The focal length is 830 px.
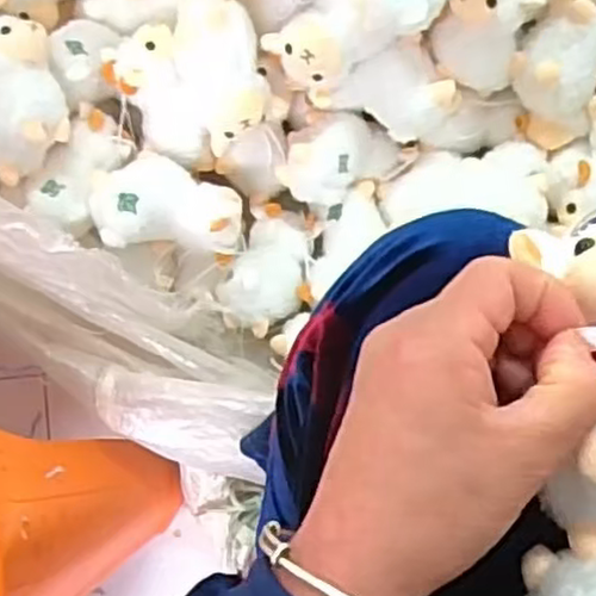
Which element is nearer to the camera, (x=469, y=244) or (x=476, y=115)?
(x=469, y=244)

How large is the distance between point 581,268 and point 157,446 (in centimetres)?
42.1

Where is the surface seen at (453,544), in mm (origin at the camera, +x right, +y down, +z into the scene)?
(50, 79, 262)

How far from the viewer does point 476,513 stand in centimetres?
26.2

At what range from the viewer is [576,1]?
2.228 ft

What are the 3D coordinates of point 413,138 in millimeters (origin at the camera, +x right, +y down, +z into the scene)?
(96, -133, 714)

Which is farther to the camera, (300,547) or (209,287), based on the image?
(209,287)

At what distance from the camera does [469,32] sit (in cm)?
65.7

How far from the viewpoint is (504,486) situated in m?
0.264

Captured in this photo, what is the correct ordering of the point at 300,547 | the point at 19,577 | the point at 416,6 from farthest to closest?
1. the point at 416,6
2. the point at 19,577
3. the point at 300,547

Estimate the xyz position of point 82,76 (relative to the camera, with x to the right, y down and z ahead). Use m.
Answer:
(-0.176, -0.180, 0.682)

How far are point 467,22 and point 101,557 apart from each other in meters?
0.491

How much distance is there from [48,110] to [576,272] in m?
0.474

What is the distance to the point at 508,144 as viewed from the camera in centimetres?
73.4

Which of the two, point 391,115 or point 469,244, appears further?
point 391,115

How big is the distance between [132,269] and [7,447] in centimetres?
19.6

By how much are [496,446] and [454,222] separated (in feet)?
0.451

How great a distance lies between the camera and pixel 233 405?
617 mm

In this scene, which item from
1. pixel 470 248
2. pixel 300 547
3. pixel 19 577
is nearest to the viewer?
pixel 300 547

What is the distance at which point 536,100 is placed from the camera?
0.701 metres

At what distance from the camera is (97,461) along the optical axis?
2.091 ft

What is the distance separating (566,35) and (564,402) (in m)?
0.492

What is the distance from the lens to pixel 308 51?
653mm
